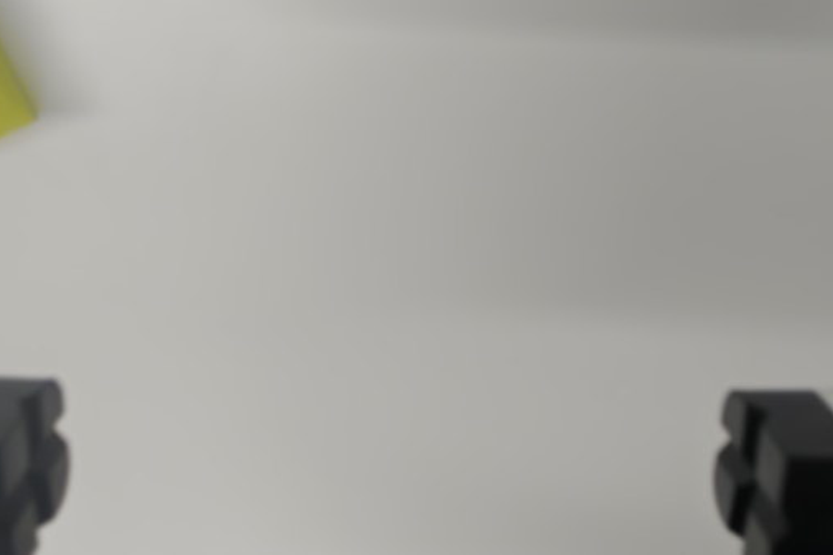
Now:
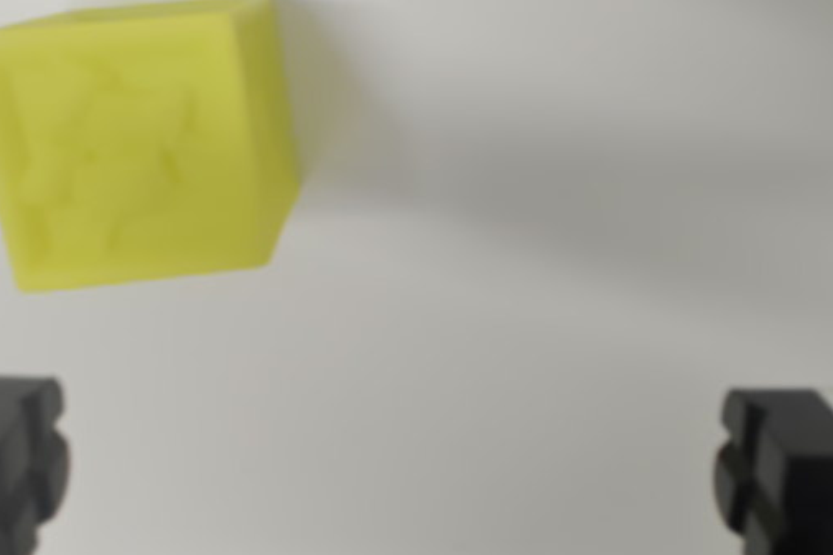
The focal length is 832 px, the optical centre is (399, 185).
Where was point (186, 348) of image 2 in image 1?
[5, 236]
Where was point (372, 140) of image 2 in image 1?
[68, 75]
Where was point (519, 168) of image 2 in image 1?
[162, 69]
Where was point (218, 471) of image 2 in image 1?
[52, 312]
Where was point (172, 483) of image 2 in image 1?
[27, 326]
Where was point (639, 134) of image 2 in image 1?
[225, 28]
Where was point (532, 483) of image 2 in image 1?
[248, 270]
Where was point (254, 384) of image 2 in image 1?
[54, 249]
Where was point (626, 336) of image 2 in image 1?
[269, 159]
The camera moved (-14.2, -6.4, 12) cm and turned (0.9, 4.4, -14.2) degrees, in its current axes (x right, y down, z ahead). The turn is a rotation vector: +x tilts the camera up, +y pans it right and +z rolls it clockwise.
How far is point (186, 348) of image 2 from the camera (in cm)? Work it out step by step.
In image 1: (5, 236)
Lens distortion: small
With the camera's turn undone = (5, 236) rotated by (-0.9, -4.4, 14.2) degrees = (-78, 141)
Shift in x = -78 - 186 = -264 px
Pixels from centre = -78 - 399 = -477 px
Depth = (focal length * move right - pixels from centre * move ahead) / shift = (832 * (-14.2) - (-477) * 12) / (-264) = (-11814.4 - (-5724)) / (-264) = -6090.4 / (-264) = 23.1 cm
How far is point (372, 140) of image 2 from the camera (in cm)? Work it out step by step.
In image 1: (68, 75)
Lens distortion: small
With the camera's turn undone = (68, 75) rotated by (-0.9, -4.4, 14.2) degrees = (30, -3)
Shift in x = 30 - 372 = -342 px
Pixels from centre = 30 - 399 = -369 px
Depth = (focal length * move right - pixels from centre * move ahead) / shift = (832 * (-14.2) - (-369) * 12) / (-342) = (-11814.4 - (-4428)) / (-342) = -7386.4 / (-342) = 21.6 cm
